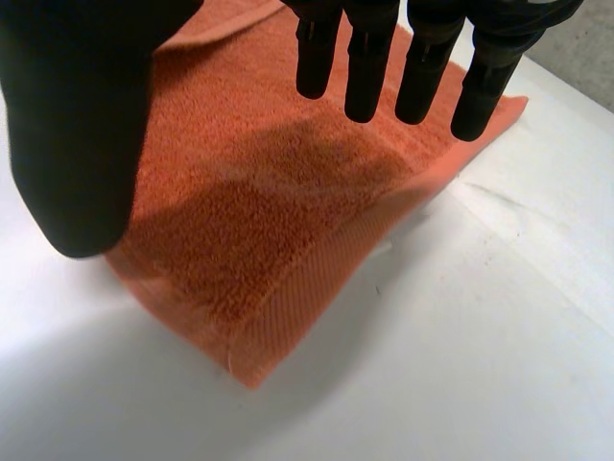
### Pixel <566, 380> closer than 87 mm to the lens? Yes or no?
no

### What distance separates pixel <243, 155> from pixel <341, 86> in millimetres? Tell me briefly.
A straight line from pixel <243, 155> to pixel <341, 86> would be 102 mm long.

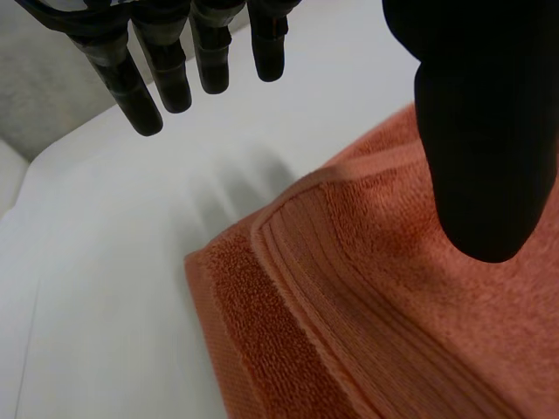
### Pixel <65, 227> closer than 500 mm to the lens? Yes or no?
yes

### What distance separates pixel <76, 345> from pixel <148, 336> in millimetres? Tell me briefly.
A straight line from pixel <76, 345> to pixel <148, 336> would be 52 mm long.

